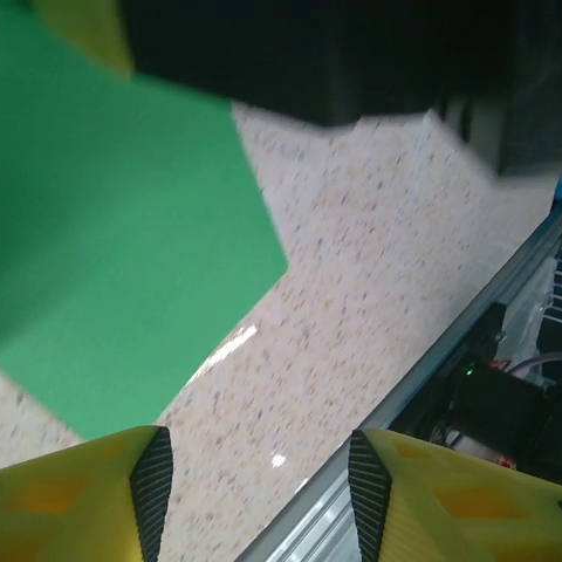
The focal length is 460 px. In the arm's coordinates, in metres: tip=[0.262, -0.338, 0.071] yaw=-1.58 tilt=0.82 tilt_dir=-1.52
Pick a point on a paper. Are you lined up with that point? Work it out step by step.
Paper: pixel (77, 258)
Going straight down, the gripper lands at: (107, 339)
Offset right in the image ≈ -0.004 m
Offset up in the image ≈ 0.027 m
Image right, in the arm's axes = (cos(yaw), sin(yaw)) = (cos(-1.58), sin(-1.58)) = (-0.009, -1.000)
Image up, in the arm's axes = (-sin(yaw), cos(yaw)) = (1.000, -0.009)
Move = offset right × image right + offset up × image up = -0.004 × (-0.009, -1.000) + 0.027 × (1.000, -0.009) = (0.027, 0.004) m
Target = tip + move = (0.262, -0.338) + (0.027, 0.004) = (0.289, -0.334) m
Length of the move = √(0.027² + 0.004²) = 0.027 m
Lined up (within 0.02 m)? 0.027 ≥ 0.02, so no
